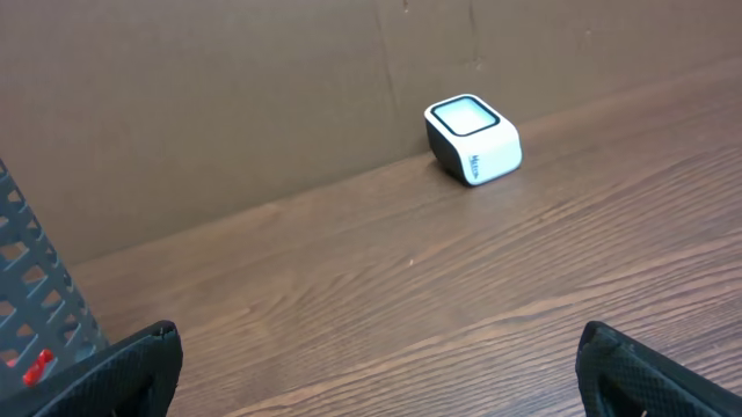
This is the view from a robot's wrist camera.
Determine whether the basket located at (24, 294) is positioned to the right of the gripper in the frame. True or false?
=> False
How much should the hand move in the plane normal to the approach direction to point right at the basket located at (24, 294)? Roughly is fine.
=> Shift 9in left and 3in down.
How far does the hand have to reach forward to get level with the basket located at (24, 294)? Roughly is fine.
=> It's 5in.
